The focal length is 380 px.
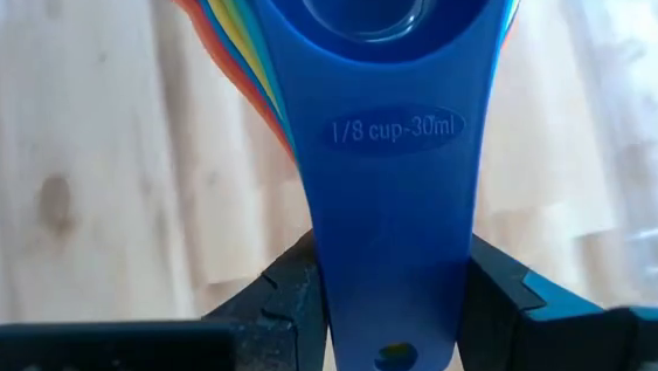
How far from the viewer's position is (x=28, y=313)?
0.690ft

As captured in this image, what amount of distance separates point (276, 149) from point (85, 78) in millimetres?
116

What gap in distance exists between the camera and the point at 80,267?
212 millimetres

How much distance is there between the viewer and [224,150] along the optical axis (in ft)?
0.71

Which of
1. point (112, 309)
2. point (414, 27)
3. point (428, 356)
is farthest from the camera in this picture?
point (112, 309)

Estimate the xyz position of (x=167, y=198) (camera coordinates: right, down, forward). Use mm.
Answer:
(-90, 7, 215)

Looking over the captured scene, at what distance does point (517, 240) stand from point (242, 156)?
0.546ft

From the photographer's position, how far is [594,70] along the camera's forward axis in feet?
0.73

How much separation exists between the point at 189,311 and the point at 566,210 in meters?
0.22

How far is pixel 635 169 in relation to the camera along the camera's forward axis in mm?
219

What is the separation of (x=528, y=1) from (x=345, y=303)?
233 mm

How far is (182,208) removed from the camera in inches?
8.47

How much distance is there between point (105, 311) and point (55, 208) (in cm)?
6.3

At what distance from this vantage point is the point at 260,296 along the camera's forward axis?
0.07 meters

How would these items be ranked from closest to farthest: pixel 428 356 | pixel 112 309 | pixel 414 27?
pixel 414 27 → pixel 428 356 → pixel 112 309

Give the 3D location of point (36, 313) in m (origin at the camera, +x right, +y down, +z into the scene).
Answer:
(-0.156, 0.068, 0.210)

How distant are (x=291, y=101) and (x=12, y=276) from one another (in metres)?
0.22

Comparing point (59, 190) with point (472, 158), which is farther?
point (59, 190)

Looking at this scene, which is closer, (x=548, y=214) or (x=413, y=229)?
(x=413, y=229)

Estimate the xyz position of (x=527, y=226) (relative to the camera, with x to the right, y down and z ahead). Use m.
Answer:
(0.117, 0.024, 0.216)

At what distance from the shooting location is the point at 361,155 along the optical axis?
0.241 ft

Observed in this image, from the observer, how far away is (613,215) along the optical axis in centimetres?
21.7
